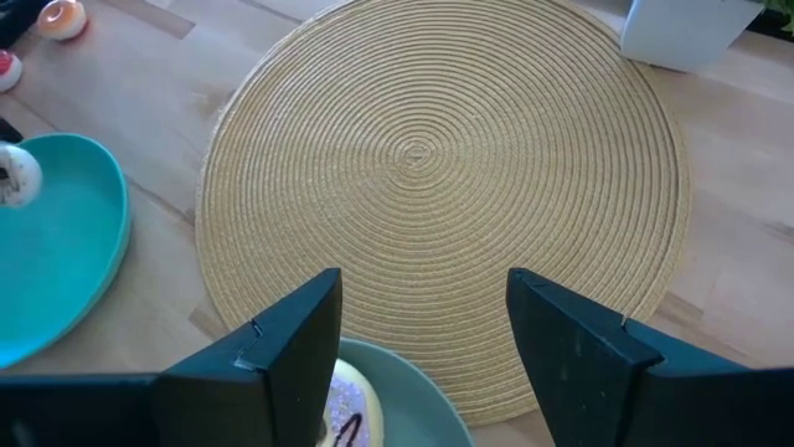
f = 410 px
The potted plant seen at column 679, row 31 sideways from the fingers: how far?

Right by 6.7 in.

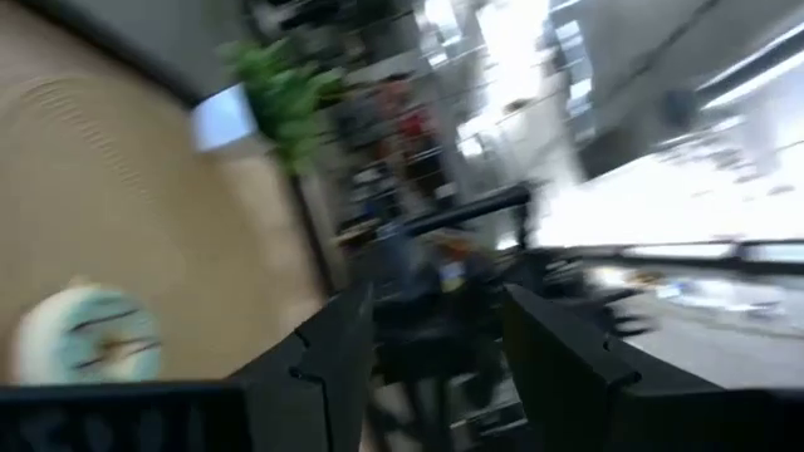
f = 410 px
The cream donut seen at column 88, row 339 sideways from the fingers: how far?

Left by 7.4 in.

